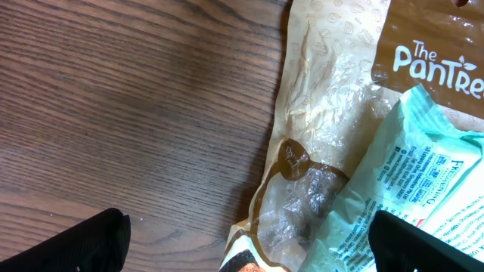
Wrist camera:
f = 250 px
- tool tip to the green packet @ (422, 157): 72 millimetres
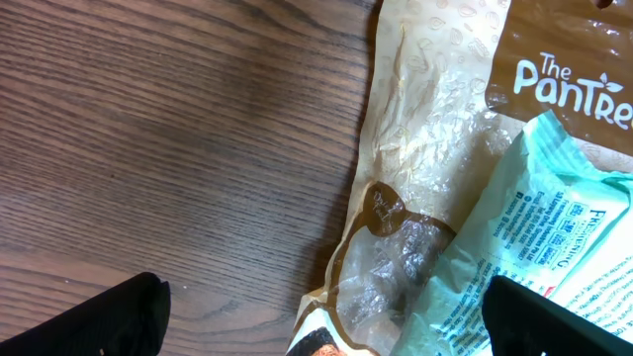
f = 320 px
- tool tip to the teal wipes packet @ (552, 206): 71 millimetres
